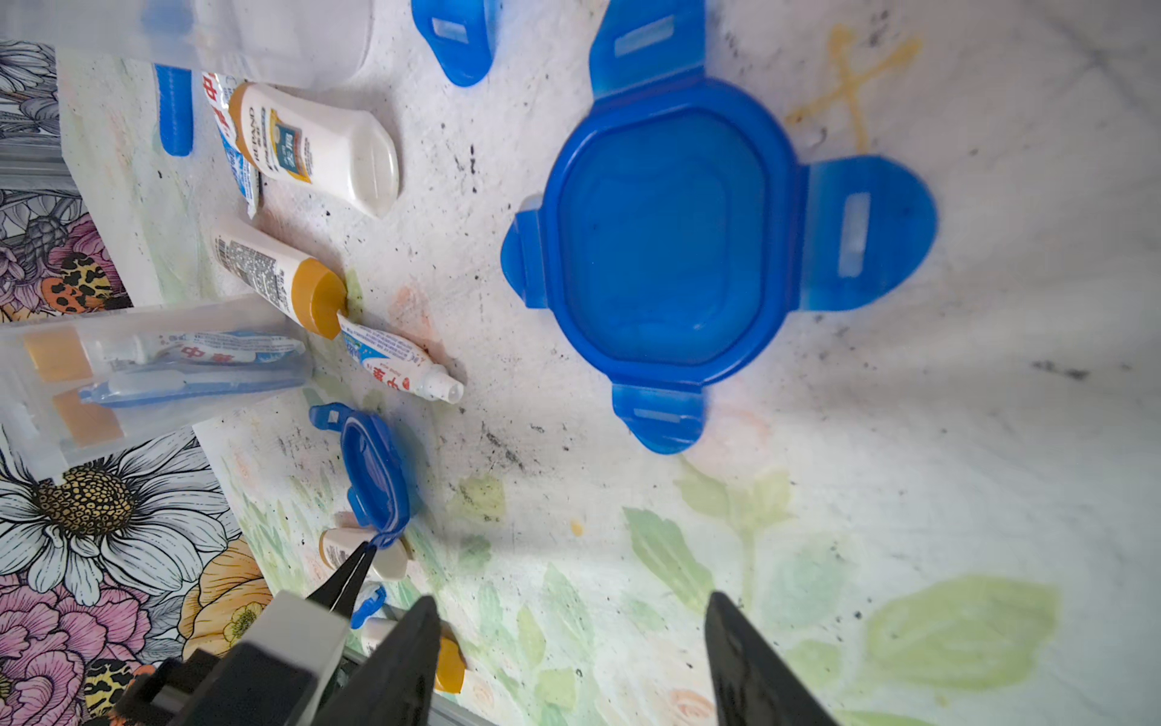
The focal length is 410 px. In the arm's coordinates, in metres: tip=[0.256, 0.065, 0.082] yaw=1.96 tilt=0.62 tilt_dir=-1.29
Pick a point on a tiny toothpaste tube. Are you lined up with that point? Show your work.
Tiny toothpaste tube: at (393, 359)
Going straight down, the gripper lands at: (688, 457)
Offset right in the picture ≈ -0.162 m
Offset up in the picture ≈ 0.007 m
Picture right, in the arm's axes = (cos(yaw), sin(yaw)) = (cos(1.96), sin(1.96)) = (-0.379, 0.925)
Picture up, in the arm's axes = (-sin(yaw), cos(yaw)) = (-0.925, -0.379)
Move = offset right × picture right + offset up × picture up = -0.162 × (-0.379, 0.925) + 0.007 × (-0.925, -0.379) = (0.055, -0.153) m
Target = tip + move = (0.256, 0.065) + (0.055, -0.153) = (0.311, -0.088) m
Length of the move = √(0.055² + (-0.153)²) = 0.163 m
Lined up (within 0.02 m)? 0.163 ≥ 0.02, so no
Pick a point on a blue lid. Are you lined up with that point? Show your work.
Blue lid: at (687, 235)
Going straight down, the gripper lands at: (688, 457)
Offset right in the picture ≈ -0.008 m
Offset up in the picture ≈ 0.073 m
Picture right, in the arm's axes = (cos(yaw), sin(yaw)) = (cos(1.96), sin(1.96)) = (-0.379, 0.925)
Picture up, in the arm's axes = (-sin(yaw), cos(yaw)) = (-0.925, -0.379)
Move = offset right × picture right + offset up × picture up = -0.008 × (-0.379, 0.925) + 0.073 × (-0.925, -0.379) = (-0.064, -0.035) m
Target = tip + move = (0.256, 0.065) + (-0.064, -0.035) = (0.192, 0.030) m
Length of the move = √((-0.064)² + (-0.035)²) = 0.073 m
Lined up (within 0.02 m)? 0.073 ≥ 0.02, so no
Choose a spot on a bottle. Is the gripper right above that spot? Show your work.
Bottle: at (324, 147)
Going straight down, the gripper lands at: (688, 457)
Offset right in the picture ≈ -0.164 m
Offset up in the picture ≈ 0.102 m
Picture right, in the arm's axes = (cos(yaw), sin(yaw)) = (cos(1.96), sin(1.96)) = (-0.379, 0.925)
Picture up, in the arm's axes = (-sin(yaw), cos(yaw)) = (-0.925, -0.379)
Move = offset right × picture right + offset up × picture up = -0.164 × (-0.379, 0.925) + 0.102 × (-0.925, -0.379) = (-0.032, -0.190) m
Target = tip + move = (0.256, 0.065) + (-0.032, -0.190) = (0.224, -0.125) m
Length of the move = √((-0.032)² + (-0.190)²) = 0.193 m
Lined up (within 0.02 m)? 0.193 ≥ 0.02, so no
